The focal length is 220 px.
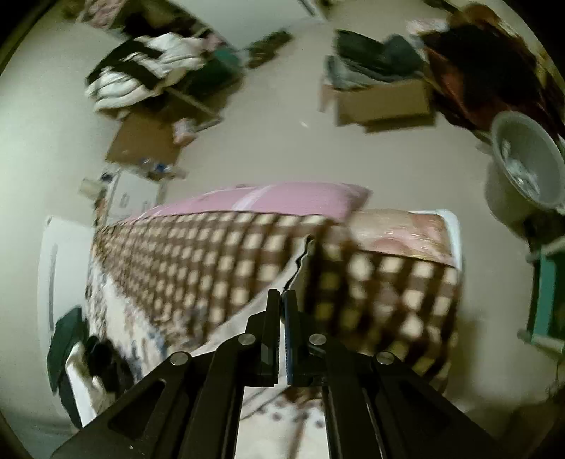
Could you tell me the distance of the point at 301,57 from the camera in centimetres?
101.5

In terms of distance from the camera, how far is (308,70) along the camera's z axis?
0.933m

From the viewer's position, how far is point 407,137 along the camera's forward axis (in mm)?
560

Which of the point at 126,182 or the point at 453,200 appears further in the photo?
the point at 126,182

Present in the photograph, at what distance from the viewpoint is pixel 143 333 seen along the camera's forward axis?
0.298m

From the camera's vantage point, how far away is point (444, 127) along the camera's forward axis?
480mm

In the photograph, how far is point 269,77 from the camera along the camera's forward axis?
3.696ft

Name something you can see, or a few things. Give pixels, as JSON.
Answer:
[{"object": "checked blanket", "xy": [212, 261]}, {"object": "shirt", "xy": [282, 275]}]

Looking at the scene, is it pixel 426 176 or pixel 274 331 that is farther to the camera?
pixel 426 176

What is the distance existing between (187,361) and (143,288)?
0.345 meters

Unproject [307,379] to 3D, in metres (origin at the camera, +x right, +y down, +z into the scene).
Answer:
(0.009, 0.050, 0.065)

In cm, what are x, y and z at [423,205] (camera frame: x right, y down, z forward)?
(39.3, -8.9, 50.2)

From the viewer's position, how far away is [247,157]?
999 mm

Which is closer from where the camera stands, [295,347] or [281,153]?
[295,347]

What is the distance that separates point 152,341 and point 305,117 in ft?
3.133

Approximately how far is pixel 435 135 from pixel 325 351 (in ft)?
2.410

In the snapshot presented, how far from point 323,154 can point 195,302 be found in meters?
0.690

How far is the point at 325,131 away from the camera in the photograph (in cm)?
75.9
